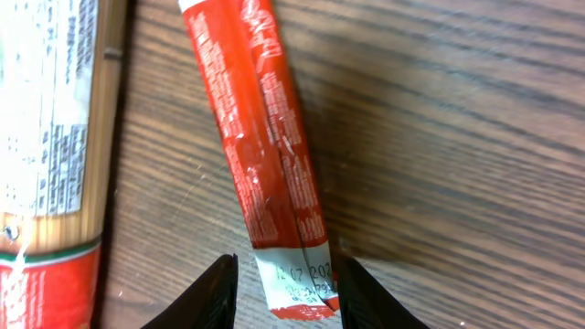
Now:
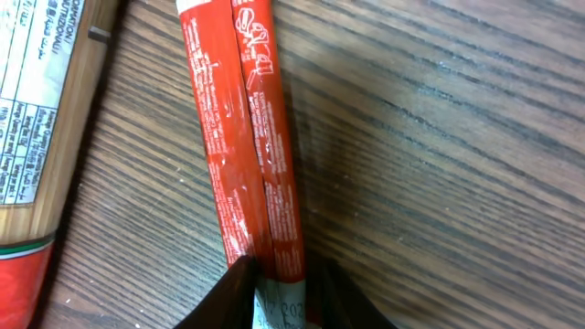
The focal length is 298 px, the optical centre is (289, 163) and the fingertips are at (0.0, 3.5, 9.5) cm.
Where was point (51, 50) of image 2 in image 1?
[75, 76]
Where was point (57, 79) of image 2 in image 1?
[84, 99]
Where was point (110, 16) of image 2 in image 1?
[120, 36]
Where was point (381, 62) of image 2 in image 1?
[373, 43]
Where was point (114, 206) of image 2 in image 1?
[147, 207]
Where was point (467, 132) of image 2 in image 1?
[463, 99]
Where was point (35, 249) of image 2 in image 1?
[87, 250]
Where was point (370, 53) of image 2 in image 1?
[361, 35]
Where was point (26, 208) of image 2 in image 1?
[75, 216]
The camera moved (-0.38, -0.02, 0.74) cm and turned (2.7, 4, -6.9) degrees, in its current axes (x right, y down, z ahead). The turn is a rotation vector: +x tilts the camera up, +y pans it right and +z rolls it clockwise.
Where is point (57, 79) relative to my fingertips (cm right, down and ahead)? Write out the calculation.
Same point in image 1: (84, 99)
Lens distortion: small
With the camera's turn undone = (84, 99) rotated by (-2.7, -4, 6.9) degrees = (63, 84)
Shift in x = 63 - 57 = 6 px, too small to triangulate
Depth ≈ 8.6 cm
Right of the camera = (x - centre x) × depth / focal length = (57 - 289) × 8.6 / 298 = -6.7 cm
Down from the camera = (y - centre y) × depth / focal length = (79 - 163) × 8.6 / 298 = -2.4 cm
Offset = (right, down, depth) - fingertips = (-6.7, -2.4, 8.6) - (0.0, 3.5, 9.5) = (-6.7, -5.9, -0.9) cm
If I closed now, would that point be between the fingertips? no
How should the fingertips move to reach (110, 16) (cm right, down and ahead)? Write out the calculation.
Same point in image 1: (120, 36)
Lens distortion: small
With the camera's turn undone = (120, 36) rotated by (-2.7, -4, 6.9) degrees = (112, 27)
Shift in y = 27 - 16 = 11 px
Pixels from centre = 27 - 163 = -136 px
Depth = (focal length × move down - pixels from centre × move ahead) / shift = (298 × (-0.02) - (-136) × 0.74) / 11 = (-5.96 - (-100.64)) / 11 = 94.68 / 11 = 8.6 cm
Right of the camera = (x - centre x) × depth / focal length = (110 - 289) × 8.6 / 298 = -5.2 cm
Down from the camera = (y - centre y) × depth / focal length = (16 - 163) × 8.6 / 298 = -4.2 cm
Offset = (right, down, depth) - fingertips = (-5.2, -4.2, 8.6) - (0.0, 3.5, 9.5) = (-5.2, -7.7, -0.9) cm
If I closed now, would that point be between the fingertips? no
